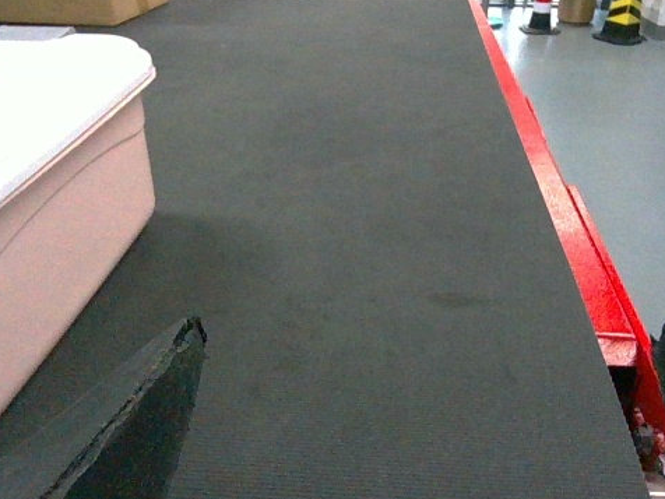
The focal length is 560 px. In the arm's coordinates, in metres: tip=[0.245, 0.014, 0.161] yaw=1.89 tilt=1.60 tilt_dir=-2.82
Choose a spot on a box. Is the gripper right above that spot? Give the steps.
Box: pixel (31, 252)
Where the gripper would land: below the picture
Gap right in the picture: about -0.212 m
Gap up in the picture: about 0.190 m
Picture right, in the arm's axes = (cos(yaw), sin(yaw)) = (cos(1.89), sin(1.89)) = (-0.314, 0.949)
Picture up, in the arm's axes = (-sin(yaw), cos(yaw)) = (-0.949, -0.314)
Move = gap right * picture right + gap up * picture up = -0.212 * (-0.314, 0.949) + 0.190 * (-0.949, -0.314) = (-0.114, -0.261) m
New position = tip + move = (0.245, 0.014) + (-0.114, -0.261) = (0.131, -0.247) m
Length of the move = sqrt((-0.114)^2 + (-0.261)^2) = 0.285 m
Lined up (within 0.02 m)? 0.285 >= 0.02, so no
